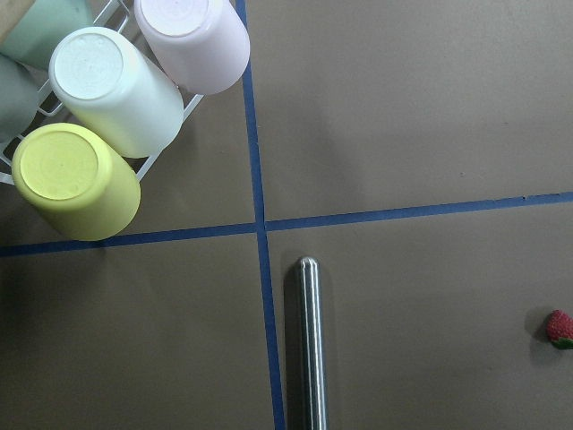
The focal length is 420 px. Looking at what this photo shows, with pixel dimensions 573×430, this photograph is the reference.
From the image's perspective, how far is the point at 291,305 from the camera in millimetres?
403

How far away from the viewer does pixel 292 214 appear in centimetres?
41.2

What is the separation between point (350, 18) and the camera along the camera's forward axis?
0.432 metres

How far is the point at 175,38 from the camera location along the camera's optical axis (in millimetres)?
271

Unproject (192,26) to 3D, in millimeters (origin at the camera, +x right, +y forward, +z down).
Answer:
(-60, 267, -123)

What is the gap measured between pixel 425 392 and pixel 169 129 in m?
0.333

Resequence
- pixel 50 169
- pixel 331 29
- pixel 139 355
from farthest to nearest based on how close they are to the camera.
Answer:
pixel 331 29
pixel 139 355
pixel 50 169

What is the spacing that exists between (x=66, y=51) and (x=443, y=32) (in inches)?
14.09

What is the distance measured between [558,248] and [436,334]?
0.150 metres

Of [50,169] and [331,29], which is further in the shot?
[331,29]

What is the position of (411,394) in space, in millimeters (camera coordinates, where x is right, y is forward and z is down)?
(119, 398, 169)

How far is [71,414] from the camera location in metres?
0.390

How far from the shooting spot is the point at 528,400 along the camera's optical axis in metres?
0.399

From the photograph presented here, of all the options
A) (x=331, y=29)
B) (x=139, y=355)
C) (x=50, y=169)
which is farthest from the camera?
(x=331, y=29)

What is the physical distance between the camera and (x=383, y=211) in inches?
16.31

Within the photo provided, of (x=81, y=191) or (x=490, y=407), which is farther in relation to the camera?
(x=490, y=407)

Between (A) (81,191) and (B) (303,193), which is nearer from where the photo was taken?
(A) (81,191)

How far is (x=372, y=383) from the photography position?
1.305ft

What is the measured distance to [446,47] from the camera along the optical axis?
43.1 centimetres

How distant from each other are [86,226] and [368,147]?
268mm

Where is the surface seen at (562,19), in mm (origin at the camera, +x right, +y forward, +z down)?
(291, 436, -209)

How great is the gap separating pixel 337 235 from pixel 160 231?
174 millimetres

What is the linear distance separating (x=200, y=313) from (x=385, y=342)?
181mm
